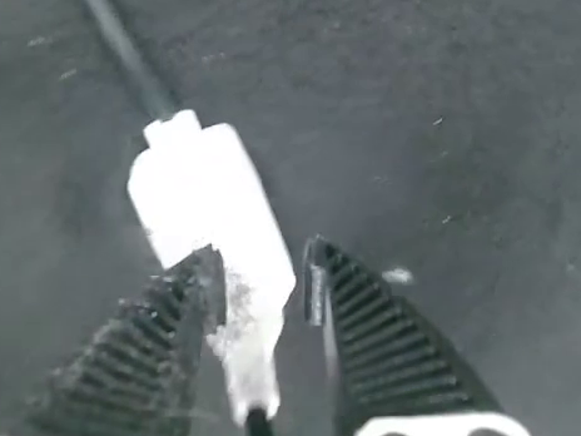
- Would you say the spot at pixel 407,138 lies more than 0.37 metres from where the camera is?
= no
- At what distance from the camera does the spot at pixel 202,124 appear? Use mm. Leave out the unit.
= 148
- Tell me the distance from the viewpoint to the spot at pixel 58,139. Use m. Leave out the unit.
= 0.144
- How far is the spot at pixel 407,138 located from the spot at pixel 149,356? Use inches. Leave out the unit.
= 3.8
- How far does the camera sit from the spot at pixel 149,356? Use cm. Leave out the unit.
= 9.7
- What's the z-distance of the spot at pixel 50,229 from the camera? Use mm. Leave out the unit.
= 155
